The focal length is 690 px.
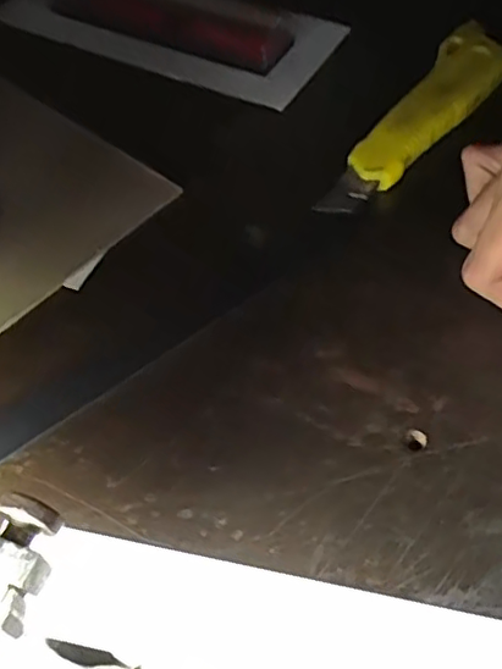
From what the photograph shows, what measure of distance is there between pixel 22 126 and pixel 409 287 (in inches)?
9.13

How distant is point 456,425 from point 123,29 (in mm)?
336

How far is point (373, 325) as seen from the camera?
0.307 meters

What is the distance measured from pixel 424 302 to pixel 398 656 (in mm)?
156

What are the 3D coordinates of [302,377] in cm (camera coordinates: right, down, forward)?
(2.2, 1.8, 28.9)

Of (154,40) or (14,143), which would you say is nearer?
(14,143)

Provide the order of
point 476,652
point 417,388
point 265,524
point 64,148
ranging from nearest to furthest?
1. point 476,652
2. point 265,524
3. point 417,388
4. point 64,148

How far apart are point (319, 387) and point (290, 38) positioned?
251 millimetres

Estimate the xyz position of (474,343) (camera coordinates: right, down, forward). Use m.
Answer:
(0.097, 0.004, 0.295)

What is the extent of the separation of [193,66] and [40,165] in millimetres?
117

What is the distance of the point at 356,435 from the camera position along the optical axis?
10.64 inches

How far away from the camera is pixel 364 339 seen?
30.2 cm

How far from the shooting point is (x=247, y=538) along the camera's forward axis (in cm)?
24.7

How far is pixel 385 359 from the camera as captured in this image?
29.3 centimetres

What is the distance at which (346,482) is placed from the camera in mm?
258

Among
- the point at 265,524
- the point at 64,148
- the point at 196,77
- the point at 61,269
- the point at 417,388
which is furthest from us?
the point at 196,77

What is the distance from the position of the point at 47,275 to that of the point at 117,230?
0.041m

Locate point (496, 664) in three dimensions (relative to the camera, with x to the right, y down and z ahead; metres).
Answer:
(0.080, 0.108, 0.215)

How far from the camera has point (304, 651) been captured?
0.222 meters

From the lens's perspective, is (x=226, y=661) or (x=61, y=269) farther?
(x=61, y=269)

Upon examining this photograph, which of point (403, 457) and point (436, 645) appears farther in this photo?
point (403, 457)

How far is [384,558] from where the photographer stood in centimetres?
23.9

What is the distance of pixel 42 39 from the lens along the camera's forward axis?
455mm
